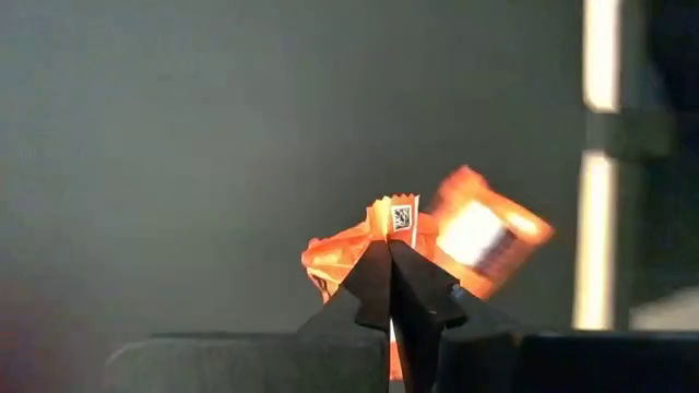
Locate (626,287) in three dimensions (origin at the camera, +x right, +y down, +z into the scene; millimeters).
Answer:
(160, 51, 204)

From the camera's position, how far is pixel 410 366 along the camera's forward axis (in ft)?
0.256

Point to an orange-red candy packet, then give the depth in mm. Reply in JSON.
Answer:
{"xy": [470, 236], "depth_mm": 174}

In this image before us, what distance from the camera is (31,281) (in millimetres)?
172

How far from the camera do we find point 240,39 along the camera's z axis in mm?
176

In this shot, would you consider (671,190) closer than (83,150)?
No

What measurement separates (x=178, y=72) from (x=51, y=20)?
62mm

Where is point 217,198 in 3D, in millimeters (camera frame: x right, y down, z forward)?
(-68, -1, 178)

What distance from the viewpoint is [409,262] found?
0.283 ft

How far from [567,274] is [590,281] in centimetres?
1.5

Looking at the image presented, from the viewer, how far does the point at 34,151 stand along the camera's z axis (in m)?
0.169

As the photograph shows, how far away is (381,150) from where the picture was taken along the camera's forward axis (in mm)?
185

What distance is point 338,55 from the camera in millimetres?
181

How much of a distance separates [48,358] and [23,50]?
0.150 m

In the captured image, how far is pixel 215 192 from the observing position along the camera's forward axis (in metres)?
0.178

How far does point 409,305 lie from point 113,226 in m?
0.164

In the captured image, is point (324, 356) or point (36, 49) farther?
point (36, 49)
